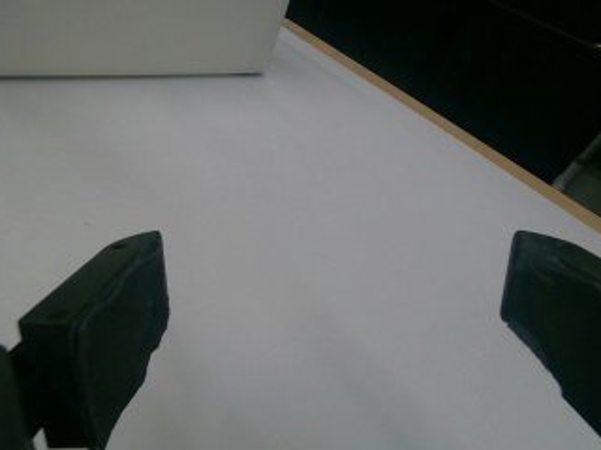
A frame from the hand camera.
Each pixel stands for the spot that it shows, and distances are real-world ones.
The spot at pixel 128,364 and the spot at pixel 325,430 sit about 0.116 m from each other.
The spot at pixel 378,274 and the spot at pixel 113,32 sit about 0.257 m from each other.
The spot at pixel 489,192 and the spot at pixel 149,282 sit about 0.362 m from each other.
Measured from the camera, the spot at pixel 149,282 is 0.081 m away.
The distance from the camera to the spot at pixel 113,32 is 0.298 m.
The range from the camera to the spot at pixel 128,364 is 0.073 m.
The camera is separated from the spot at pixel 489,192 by 0.377 m.
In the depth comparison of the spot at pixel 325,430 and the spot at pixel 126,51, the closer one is the spot at pixel 325,430.
